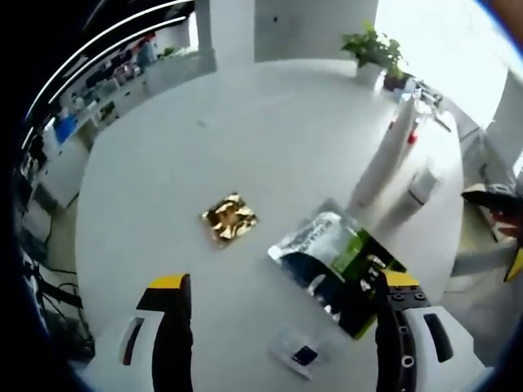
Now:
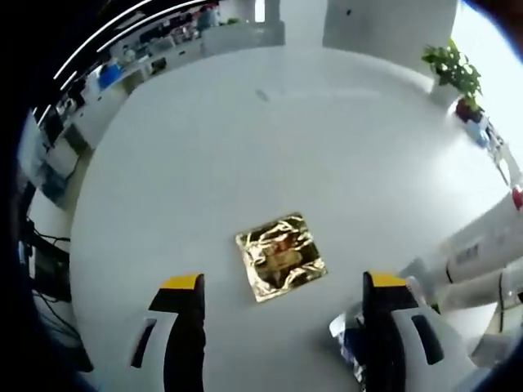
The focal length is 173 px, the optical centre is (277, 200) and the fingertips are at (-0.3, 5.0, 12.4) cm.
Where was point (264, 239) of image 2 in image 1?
[217, 211]
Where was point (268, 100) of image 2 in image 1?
[209, 124]
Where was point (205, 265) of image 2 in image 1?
[181, 242]
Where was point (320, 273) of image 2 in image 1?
[255, 222]
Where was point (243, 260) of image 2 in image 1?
[207, 226]
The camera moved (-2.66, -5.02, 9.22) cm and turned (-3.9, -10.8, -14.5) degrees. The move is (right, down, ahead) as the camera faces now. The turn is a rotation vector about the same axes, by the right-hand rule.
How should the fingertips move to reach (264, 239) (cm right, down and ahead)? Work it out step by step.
Same point in image 1: (217, 211)
Lens distortion: small
Without the rotation = (217, 211) rotated by (3.9, 10.8, 14.5) degrees = (252, 188)
Shift in y = 188 - 239 = -51 px
Pixels from centre = 188 - 200 = -12 px
Depth = (focal length * move down - pixels from centre * move ahead) / shift = (173 * (-5.02) - (-12) * 9.22) / (-51) = (-868.46 - (-110.64)) / (-51) = -757.82 / (-51) = 14.9 cm
Right of the camera = (x - centre x) * depth / focal length = (264 - 277) * 14.9 / 173 = -1.1 cm
Down from the camera = (y - centre y) * depth / focal length = (239 - 200) * 14.9 / 173 = 3.4 cm
Offset = (right, down, depth) - fingertips = (-1.1, 3.4, 14.9) - (-0.3, 5.0, 12.4) = (-0.8, -1.6, 2.5) cm
Would closing now pinch that exact spot? no
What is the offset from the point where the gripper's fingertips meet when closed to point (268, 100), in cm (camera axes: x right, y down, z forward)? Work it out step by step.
Same point in image 1: (209, 124)
Lens distortion: too large to triangulate
Estimated depth ≈ 26.3 cm
Right of the camera ≈ -1.6 cm
Down from the camera ≈ -17.2 cm
Offset = (right, down, depth) - fingertips = (-1.6, -17.2, 26.3) - (-0.3, 5.0, 12.4) = (-1.3, -22.2, 13.9) cm
Would closing now pinch that exact spot? no
